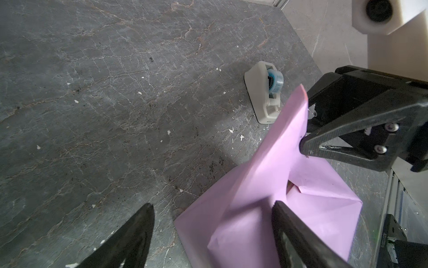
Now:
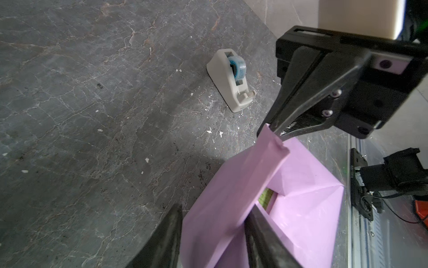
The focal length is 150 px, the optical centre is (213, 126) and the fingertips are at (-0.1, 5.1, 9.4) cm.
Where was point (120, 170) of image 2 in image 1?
[144, 131]
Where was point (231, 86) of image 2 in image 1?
[263, 97]
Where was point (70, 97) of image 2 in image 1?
[127, 60]
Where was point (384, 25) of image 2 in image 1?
out of view
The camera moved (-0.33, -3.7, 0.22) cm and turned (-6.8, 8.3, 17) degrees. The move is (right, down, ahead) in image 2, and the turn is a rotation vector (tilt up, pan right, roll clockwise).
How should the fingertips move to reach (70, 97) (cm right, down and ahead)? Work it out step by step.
In image 1: (127, 60)
Lens distortion: small, but non-square pixels can throw off triangulation
Depth ≈ 19.4 cm
Right of the camera ≈ -18.6 cm
Down from the camera ≈ -3.5 cm
Offset = (right, down, depth) − fingertips = (-18.6, -3.5, 19.4) − (-0.1, 5.1, 9.4) = (-18.5, -8.6, 10.0) cm
Would closing now pinch that exact spot? no
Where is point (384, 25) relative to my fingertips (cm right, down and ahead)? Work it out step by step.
In image 1: out of view, so can't triangulate
Depth ≈ 9.9 cm
Right of the camera ≈ 11.4 cm
Down from the camera ≈ -6.3 cm
Offset = (right, down, depth) − fingertips = (11.4, -6.3, 9.9) − (-0.1, 5.1, 9.4) = (11.5, -11.4, 0.5) cm
Would closing now pinch that exact spot? no
